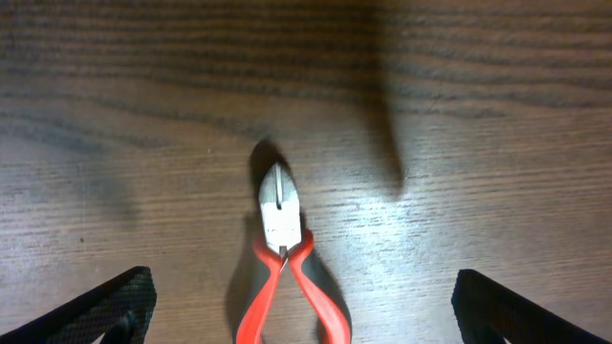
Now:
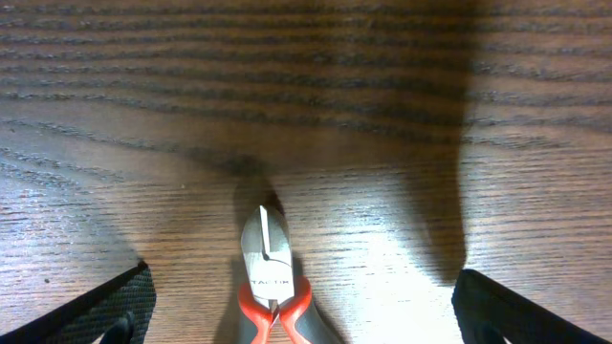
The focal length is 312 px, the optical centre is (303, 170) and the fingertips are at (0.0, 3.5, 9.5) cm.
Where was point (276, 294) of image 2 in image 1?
[286, 240]
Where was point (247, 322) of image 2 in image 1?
[261, 266]
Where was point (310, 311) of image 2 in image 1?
[312, 257]
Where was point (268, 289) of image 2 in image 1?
[279, 234]
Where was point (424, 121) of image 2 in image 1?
[402, 96]
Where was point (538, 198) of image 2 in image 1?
[490, 158]
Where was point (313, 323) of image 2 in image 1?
[315, 269]
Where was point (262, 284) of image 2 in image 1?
[274, 231]
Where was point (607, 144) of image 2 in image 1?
[538, 114]
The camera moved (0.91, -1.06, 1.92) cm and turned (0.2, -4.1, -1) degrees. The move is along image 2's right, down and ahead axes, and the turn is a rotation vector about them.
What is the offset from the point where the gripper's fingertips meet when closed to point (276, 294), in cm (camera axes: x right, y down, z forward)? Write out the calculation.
Match in image 1: (286, 240)
Lens distortion: small
Corrected for the turn = (286, 240) rotated by (-0.2, 4.1, 1) degrees = (307, 241)
Shift in y = 241 - 294 = -53 px
Pixels from centre = 241 - 170 = 71 px
Depth = (focal length × move down - pixels from centre × move ahead) / shift = (312 × (-1.06) - 71 × 1.92) / (-53) = (-330.72 - 136.32) / (-53) = -467.04 / (-53) = 8.8 cm
Right of the camera = (x - centre x) × depth / focal length = (276 - 303) × 8.8 / 312 = -0.8 cm
Down from the camera = (y - centre y) × depth / focal length = (294 - 170) × 8.8 / 312 = 3.5 cm
From the fingertips = (right, down, depth) - fingertips = (-0.8, 3.5, 8.8) - (0.0, 3.5, 9.5) = (-0.8, 0.0, -0.7) cm
Is that point where the fingertips would close? yes
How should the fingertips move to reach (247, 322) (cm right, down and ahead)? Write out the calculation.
Match in image 1: (261, 266)
Lens distortion: small
Corrected for the turn = (261, 266) rotated by (-0.2, 4.1, 1) degrees = (282, 266)
Shift in y = 266 - 322 = -56 px
Pixels from centre = 266 - 170 = 96 px
Depth = (focal length × move down - pixels from centre × move ahead) / shift = (312 × (-1.06) - 96 × 1.92) / (-56) = (-330.72 - 184.32) / (-56) = -515.04 / (-56) = 9.2 cm
Right of the camera = (x - centre x) × depth / focal length = (247 - 303) × 9.2 / 312 = -1.7 cm
Down from the camera = (y - centre y) × depth / focal length = (322 - 170) × 9.2 / 312 = 4.5 cm
From the fingertips = (right, down, depth) - fingertips = (-1.7, 4.5, 9.2) - (0.0, 3.5, 9.5) = (-1.7, 1.0, -0.3) cm
Is that point where the fingertips would close? yes
